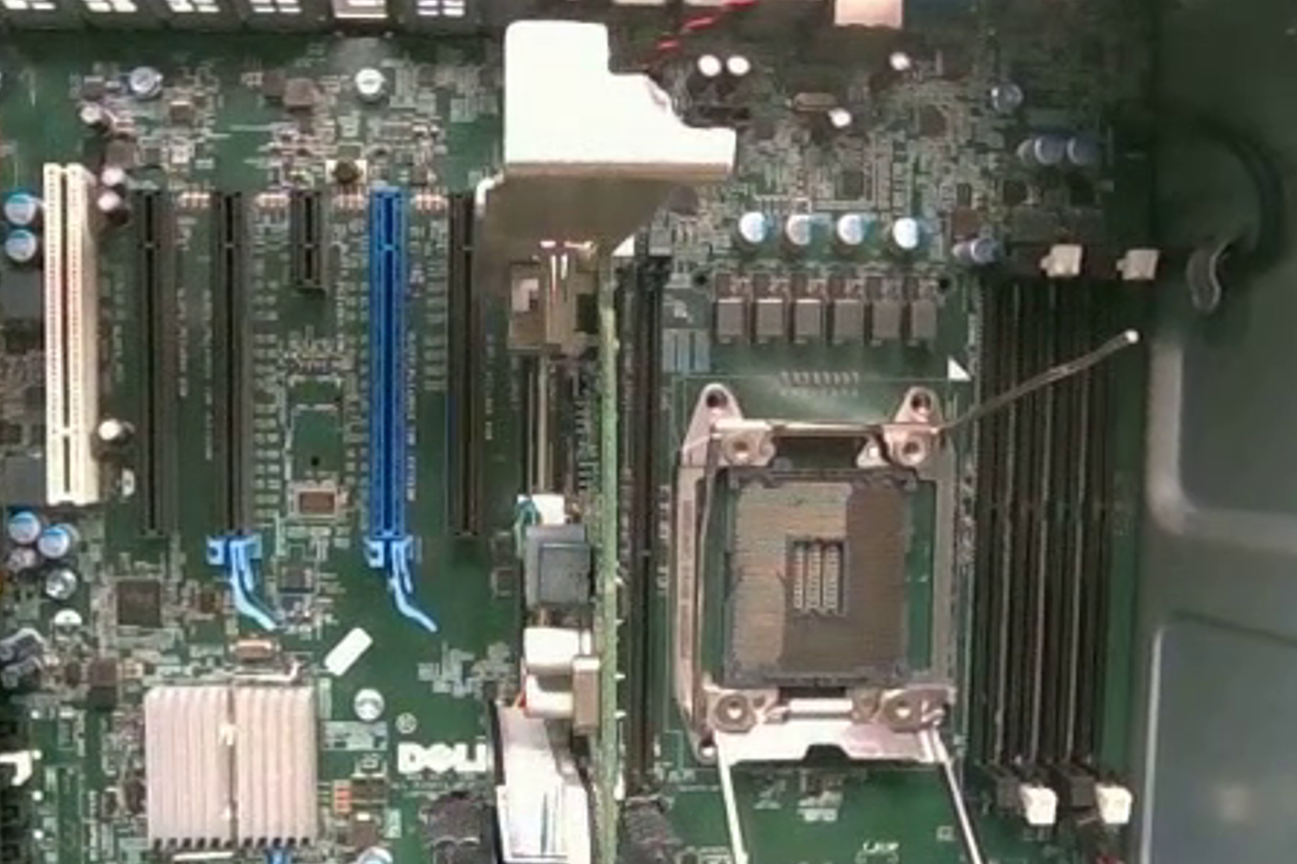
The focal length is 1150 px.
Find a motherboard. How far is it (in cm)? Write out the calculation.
Location: (295, 432)
Edge pixels: (1, 491), (1135, 467)
Apparent size = √((1135 − 1)² + (491 − 467)²) = 1134 px
Actual size ≈ 30.6 cm
Distance = focal length × actual size / apparent size = 1150 × 30.6 / 1134 = 31.0 cm
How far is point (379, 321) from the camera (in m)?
0.297
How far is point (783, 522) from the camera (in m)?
0.308
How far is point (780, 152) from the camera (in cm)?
30.4
